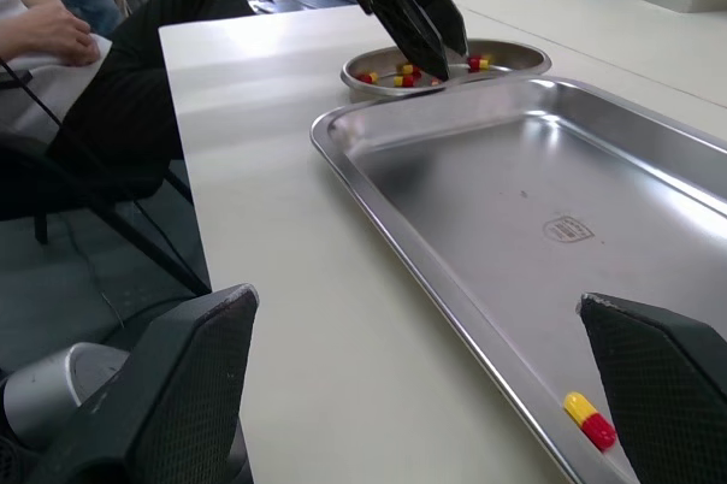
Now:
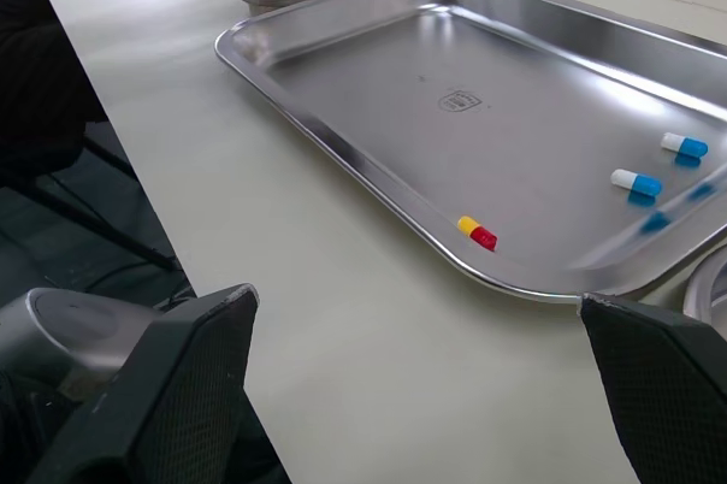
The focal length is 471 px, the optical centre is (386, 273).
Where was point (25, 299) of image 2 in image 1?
[66, 355]
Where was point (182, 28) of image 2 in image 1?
[279, 99]
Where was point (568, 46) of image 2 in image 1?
[691, 178]
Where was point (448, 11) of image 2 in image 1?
[556, 121]
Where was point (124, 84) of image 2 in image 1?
[212, 152]
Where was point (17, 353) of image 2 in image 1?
[43, 411]
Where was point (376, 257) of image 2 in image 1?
[460, 427]
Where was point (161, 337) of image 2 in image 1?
on the gripper
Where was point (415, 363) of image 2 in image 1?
out of view
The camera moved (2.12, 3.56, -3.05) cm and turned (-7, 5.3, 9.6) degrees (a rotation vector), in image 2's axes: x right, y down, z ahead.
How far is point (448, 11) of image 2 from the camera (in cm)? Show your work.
Match in image 1: (556, 121)
Lens distortion: small
Corrected for the turn = (556, 121) rotated by (7, -5.3, -9.6) degrees = (483, 36)
Disparity in x = 483 - 448 = 35 px
Pixels from centre = 483 - 386 = 97 px
Depth = (focal length × move right - pixels from centre × move ahead) / disparity = (471 × 2.12 - 97 × (-3.05)) / 35 = (998.52 - (-295.85)) / 35 = 1294.37 / 35 = 37.0 cm
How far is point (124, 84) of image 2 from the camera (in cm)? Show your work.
Match in image 1: (212, 152)
Lens distortion: small
Corrected for the turn = (212, 152) rotated by (7, -5.3, -9.6) degrees = (128, 120)
Disparity in y = 120 - 84 = 36 px
Pixels from centre = 120 - 273 = -153 px
Depth = (focal length × move down - pixels from centre × move ahead) / disparity = (471 × 3.56 - (-153) × (-3.05)) / 36 = (1676.76 - 466.65) / 36 = 1210.11 / 36 = 33.6 cm
